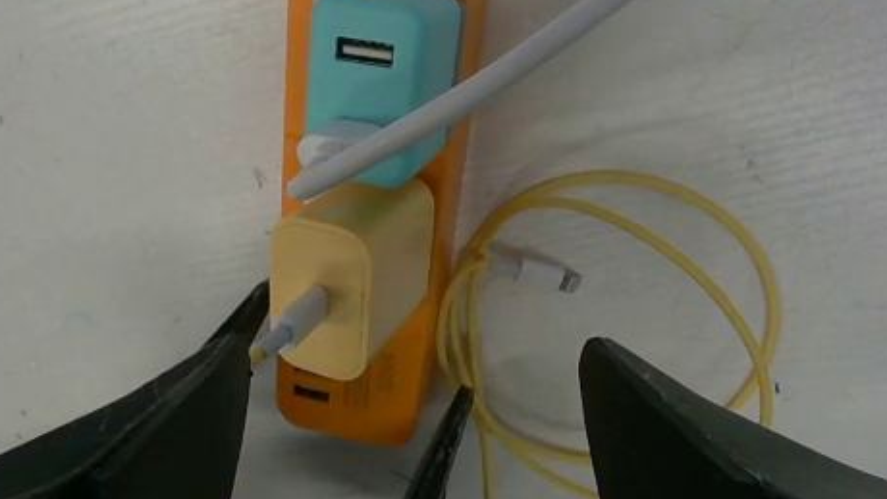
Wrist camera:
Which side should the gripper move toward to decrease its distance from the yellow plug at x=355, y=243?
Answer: Left.
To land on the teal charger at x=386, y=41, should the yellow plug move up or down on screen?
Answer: Up.
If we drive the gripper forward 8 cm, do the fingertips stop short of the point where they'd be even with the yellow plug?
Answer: No.
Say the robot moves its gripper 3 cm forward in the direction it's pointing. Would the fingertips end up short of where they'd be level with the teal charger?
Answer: Yes.
